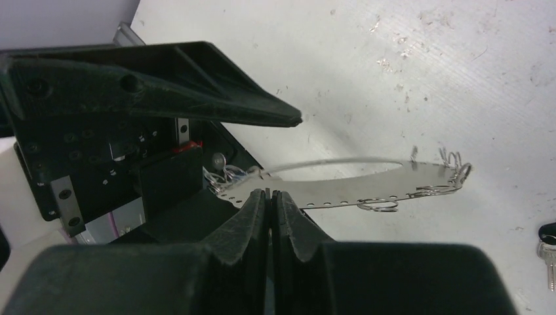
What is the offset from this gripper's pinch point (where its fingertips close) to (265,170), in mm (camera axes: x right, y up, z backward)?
(-13, -4, -300)

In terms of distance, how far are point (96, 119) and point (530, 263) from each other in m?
0.42

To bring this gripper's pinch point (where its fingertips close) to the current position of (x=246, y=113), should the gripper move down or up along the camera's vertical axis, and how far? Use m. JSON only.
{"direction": "up", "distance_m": 0.039}

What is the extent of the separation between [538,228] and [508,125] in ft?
0.37

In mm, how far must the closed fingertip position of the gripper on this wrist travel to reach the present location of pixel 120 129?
90

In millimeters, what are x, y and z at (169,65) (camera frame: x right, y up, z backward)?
(-58, 50, -155)

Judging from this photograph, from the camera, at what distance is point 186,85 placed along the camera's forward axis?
0.15 m

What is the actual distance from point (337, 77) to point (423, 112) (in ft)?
0.39

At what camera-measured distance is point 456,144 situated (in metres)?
0.33

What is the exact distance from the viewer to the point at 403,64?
0.34 metres

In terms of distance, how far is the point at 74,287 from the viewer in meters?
0.03

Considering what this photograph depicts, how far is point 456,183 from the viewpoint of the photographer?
32.6 cm

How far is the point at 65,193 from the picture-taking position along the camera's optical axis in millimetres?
154

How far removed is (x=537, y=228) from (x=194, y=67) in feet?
1.22

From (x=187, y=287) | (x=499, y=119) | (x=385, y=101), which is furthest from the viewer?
(x=385, y=101)

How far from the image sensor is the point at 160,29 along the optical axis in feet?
1.76

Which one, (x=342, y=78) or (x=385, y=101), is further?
(x=342, y=78)

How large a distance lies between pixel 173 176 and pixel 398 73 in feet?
0.95

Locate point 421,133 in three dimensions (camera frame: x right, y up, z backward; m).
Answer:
(0.175, 0.028, -0.341)

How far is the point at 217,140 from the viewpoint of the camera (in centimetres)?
48.8

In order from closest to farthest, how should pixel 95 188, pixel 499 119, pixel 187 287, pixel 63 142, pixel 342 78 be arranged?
1. pixel 187 287
2. pixel 63 142
3. pixel 95 188
4. pixel 499 119
5. pixel 342 78

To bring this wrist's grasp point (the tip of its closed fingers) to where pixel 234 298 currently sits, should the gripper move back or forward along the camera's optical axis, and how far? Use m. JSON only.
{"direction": "back", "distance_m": 0.103}

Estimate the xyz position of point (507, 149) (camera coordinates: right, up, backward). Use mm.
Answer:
(249, 8, -302)

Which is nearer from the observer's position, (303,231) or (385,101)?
(303,231)

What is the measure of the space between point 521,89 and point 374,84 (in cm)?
14.9

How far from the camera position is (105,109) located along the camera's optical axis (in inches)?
4.81

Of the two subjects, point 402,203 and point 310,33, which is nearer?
point 402,203
